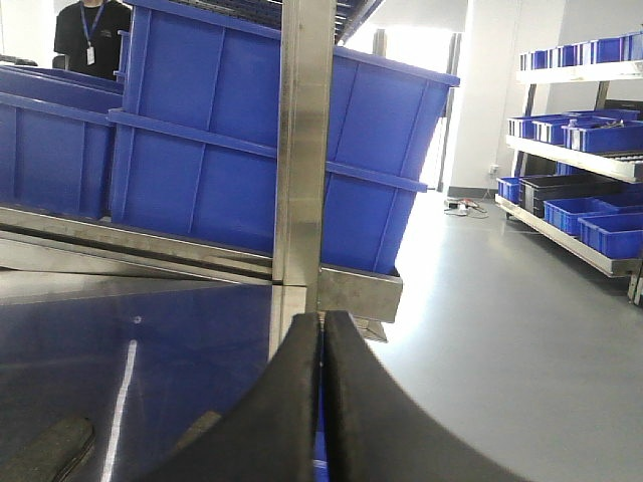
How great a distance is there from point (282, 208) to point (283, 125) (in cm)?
11.1

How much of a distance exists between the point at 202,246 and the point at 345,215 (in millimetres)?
216

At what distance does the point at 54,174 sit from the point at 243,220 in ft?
0.963

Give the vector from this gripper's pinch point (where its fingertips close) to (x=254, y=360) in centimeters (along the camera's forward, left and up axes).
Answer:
(39.6, 6.8, -11.2)

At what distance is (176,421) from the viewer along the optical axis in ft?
1.350

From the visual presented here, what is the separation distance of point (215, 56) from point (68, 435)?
498 millimetres

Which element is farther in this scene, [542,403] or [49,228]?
[542,403]

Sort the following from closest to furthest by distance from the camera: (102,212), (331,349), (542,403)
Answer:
(331,349)
(102,212)
(542,403)

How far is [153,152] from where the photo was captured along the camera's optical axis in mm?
718

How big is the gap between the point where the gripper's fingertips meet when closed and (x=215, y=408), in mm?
351

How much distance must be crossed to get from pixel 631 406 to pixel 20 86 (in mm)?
1965

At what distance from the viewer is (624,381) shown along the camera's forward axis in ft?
6.009

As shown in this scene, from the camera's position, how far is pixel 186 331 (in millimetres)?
557

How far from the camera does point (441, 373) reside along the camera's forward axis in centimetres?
187.9

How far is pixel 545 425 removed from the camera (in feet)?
5.319

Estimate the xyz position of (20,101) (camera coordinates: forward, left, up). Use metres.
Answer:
(0.729, 0.438, 0.180)

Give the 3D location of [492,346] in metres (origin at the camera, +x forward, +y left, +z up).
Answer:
(1.913, -0.662, -0.469)

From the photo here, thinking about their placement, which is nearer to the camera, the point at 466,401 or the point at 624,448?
the point at 624,448

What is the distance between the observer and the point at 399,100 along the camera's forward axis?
2.340 feet

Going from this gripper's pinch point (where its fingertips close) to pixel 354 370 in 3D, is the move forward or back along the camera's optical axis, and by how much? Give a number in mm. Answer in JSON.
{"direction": "back", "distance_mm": 55}

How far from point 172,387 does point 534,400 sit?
5.373ft

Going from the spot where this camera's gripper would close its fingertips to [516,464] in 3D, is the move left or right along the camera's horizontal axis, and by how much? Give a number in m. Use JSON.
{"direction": "right", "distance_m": 0.576}

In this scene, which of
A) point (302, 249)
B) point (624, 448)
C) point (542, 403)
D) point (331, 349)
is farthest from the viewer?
point (542, 403)

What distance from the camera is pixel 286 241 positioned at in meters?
0.683

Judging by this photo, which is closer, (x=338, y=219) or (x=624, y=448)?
(x=338, y=219)

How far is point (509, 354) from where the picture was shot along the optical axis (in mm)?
2042

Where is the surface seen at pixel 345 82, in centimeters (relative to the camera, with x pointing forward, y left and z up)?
(69.2, -3.4, 19.9)
